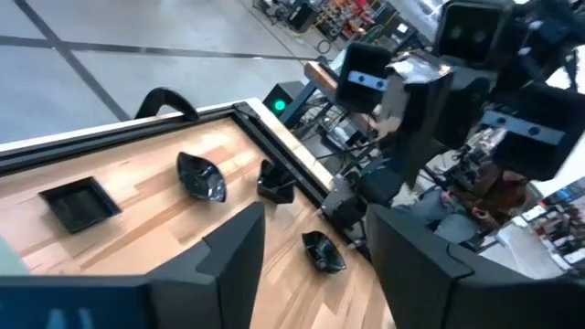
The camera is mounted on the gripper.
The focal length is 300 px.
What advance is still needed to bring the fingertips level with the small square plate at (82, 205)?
Approx. 219 mm.
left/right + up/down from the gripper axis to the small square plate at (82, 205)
266 mm to the left, 109 mm down.
